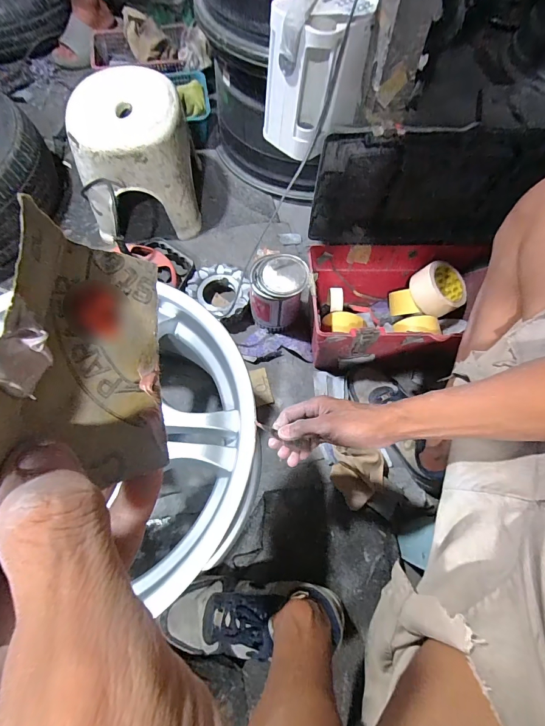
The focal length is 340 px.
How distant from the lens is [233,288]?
74.6 cm

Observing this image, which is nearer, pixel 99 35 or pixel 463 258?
pixel 463 258

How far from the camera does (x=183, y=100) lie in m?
0.824

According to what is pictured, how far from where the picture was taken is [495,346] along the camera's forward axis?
0.444 meters

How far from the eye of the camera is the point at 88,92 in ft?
2.233

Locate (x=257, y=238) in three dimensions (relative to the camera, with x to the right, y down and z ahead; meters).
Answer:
(-0.036, -0.300, 0.828)

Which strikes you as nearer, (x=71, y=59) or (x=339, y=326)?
(x=339, y=326)

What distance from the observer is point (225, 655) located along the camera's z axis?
18.80 inches

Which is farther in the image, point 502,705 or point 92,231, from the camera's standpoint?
point 92,231

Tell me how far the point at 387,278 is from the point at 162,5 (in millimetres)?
1149

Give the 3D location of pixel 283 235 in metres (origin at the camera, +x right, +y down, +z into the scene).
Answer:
(0.026, -0.316, 0.846)

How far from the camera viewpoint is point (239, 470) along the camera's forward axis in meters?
0.412

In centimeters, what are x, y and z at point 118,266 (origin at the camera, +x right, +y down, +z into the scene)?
(-5.6, -3.5, 12.5)

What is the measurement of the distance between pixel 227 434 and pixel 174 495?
0.772 feet

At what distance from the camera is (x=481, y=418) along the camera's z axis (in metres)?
0.348

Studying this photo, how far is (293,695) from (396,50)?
69.1cm

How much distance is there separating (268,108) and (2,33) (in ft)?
3.631

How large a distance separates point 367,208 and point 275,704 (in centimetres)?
66.3

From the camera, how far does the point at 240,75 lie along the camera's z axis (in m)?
0.697

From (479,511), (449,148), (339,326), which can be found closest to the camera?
(479,511)

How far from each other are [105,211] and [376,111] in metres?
0.570

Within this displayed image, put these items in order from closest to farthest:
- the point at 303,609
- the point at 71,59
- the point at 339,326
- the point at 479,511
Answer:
the point at 479,511, the point at 303,609, the point at 339,326, the point at 71,59

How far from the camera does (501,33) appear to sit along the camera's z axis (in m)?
0.986
